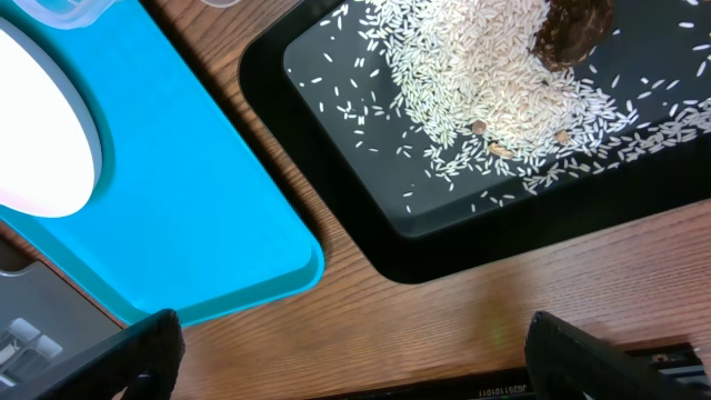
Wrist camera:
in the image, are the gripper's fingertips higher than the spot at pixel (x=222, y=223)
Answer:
no
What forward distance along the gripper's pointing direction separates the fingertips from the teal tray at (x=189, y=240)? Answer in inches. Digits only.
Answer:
8.7
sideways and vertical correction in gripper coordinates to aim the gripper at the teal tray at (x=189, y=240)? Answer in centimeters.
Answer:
left 15.6; down 10.7
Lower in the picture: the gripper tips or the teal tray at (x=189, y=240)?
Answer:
the gripper tips
